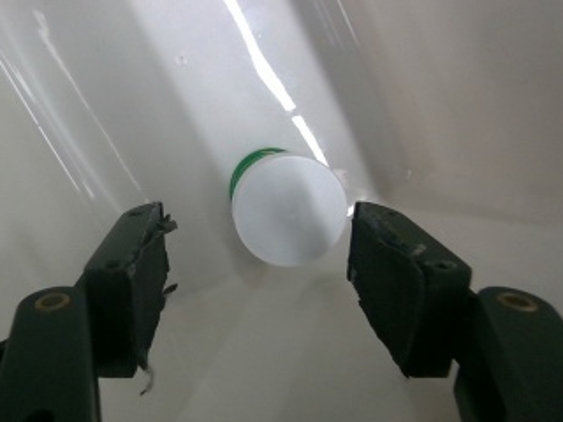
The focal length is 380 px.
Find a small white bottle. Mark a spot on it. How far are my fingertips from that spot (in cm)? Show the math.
Where the fingertips would meet: at (258, 233), depth ≈ 11.2 cm
Small white bottle: at (287, 210), depth ≈ 13.7 cm
Ahead = object depth - fingertip depth = 13.7 - 11.2 = 2.5 cm
Right of the fingertips ≈ 1.2 cm
Down from the fingertips ≈ -0.7 cm
Straight-line distance = √(ahead² + right² + down²) = √(2.5² + 1.2² + (-0.7)²) = 2.9 cm
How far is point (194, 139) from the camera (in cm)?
18.3
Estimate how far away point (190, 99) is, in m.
0.179
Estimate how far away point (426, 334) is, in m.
0.075
